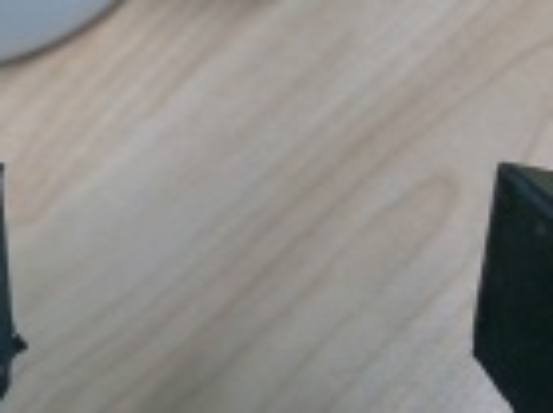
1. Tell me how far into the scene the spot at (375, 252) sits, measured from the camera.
The spot at (375, 252) sits about 145 millimetres away.
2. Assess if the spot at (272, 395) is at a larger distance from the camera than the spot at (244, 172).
no
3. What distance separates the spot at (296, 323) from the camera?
Looks like 136 millimetres.
